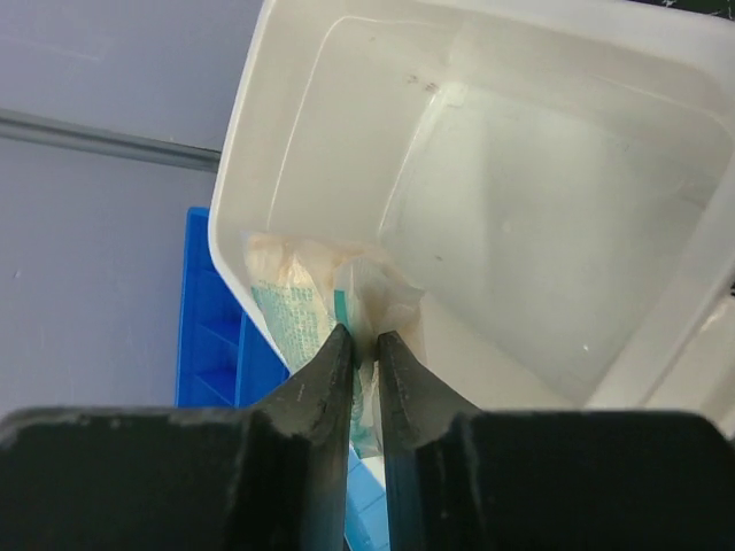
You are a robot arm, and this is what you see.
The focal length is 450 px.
Relative to the camera, the point at 528,332 is deeper than the point at 339,341 by 231 mm.
The rectangular white plastic tub at 517,230 has a depth from the camera of 365 mm.
The point at 479,266 sits 391 mm from the camera.
The depth of the point at 25,99 is 552 mm.
Going straight from the point at 528,332 to the rectangular white plastic tub at 517,230 covers 83 mm.
Straight-line distance, the point at 339,341 to the point at 281,69: 285 mm.
Between the point at 511,340 and the point at 183,204, the lens is nearest to the point at 511,340.
The point at 281,69 sits 340 mm from the camera.
